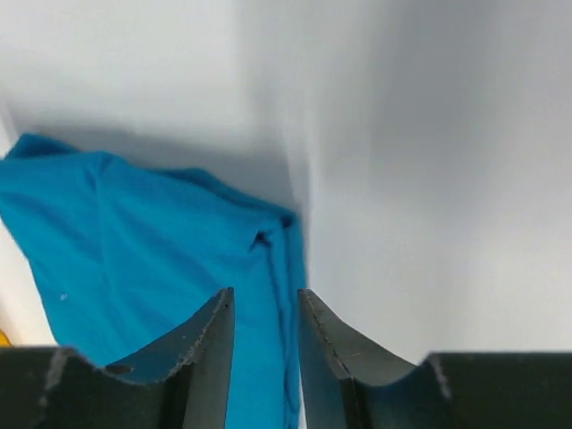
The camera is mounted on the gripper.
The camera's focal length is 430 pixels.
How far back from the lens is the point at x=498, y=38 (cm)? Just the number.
15.9

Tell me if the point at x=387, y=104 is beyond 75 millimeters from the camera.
Yes

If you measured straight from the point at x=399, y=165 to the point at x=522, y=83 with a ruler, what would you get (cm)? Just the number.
5.6

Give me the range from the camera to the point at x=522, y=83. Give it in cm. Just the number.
16.2

